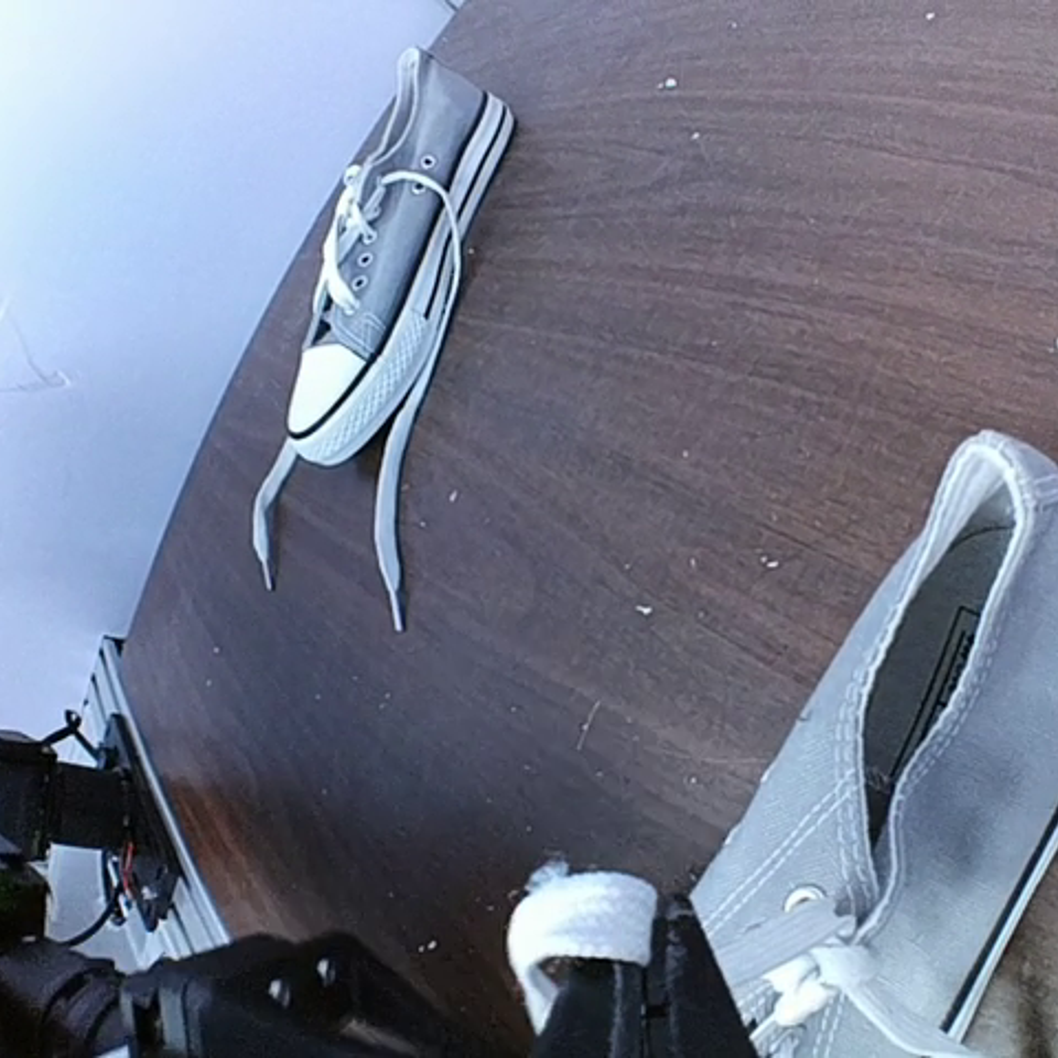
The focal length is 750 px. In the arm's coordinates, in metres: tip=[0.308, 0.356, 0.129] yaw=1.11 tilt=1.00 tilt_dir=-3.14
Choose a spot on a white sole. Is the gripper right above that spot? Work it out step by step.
White sole: pixel (364, 413)
Spot straight below the gripper: (644, 924)
Gap right in the image ≈ -0.219 m
Gap up in the image ≈ 0.213 m
Image right, in the arm's axes = (cos(yaw), sin(yaw)) = (cos(1.11), sin(1.11)) = (0.445, 0.896)
Image up, in the arm's axes = (-sin(yaw), cos(yaw)) = (-0.896, 0.445)
Move = gap right * image right + gap up * image up = -0.219 * (0.445, 0.896) + 0.213 * (-0.896, 0.445) = (-0.288, -0.101) m
Target = tip + move = (0.308, 0.356) + (-0.288, -0.101) = (0.020, 0.255) m
Length of the move = sqrt((-0.288)^2 + (-0.101)^2) = 0.305 m
Lined up (within 0.02 m)? 0.305 >= 0.02, so no
